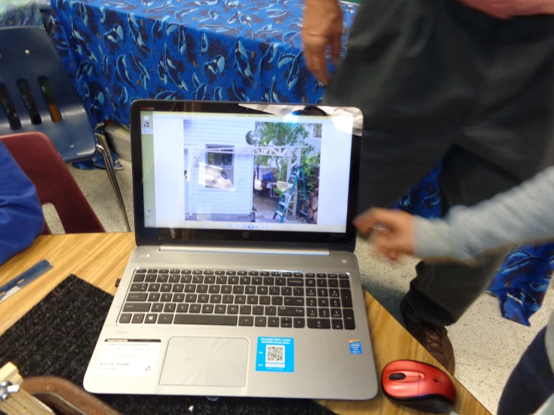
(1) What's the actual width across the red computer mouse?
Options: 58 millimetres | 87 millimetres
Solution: 58 millimetres
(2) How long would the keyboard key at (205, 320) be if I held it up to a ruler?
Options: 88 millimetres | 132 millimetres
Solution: 88 millimetres
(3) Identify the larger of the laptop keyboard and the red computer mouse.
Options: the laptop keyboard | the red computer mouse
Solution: the laptop keyboard
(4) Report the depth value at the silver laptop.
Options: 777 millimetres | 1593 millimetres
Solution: 777 millimetres
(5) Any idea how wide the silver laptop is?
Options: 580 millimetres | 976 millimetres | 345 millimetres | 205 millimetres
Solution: 345 millimetres
